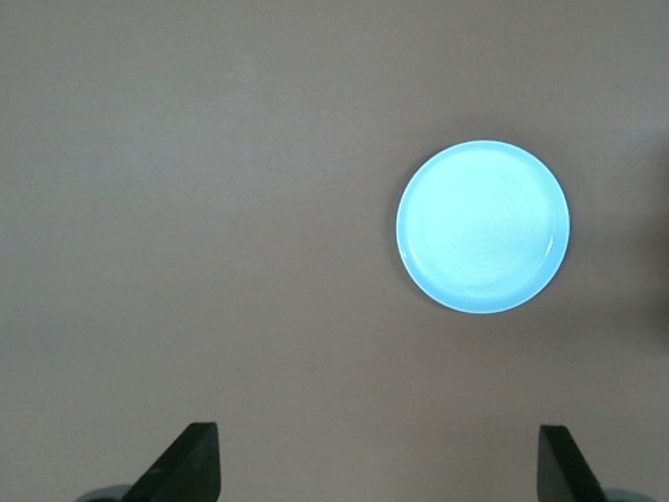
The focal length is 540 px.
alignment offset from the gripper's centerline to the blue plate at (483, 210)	Right by 8.8 cm, then up by 6.8 cm
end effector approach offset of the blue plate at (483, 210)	43.6 cm
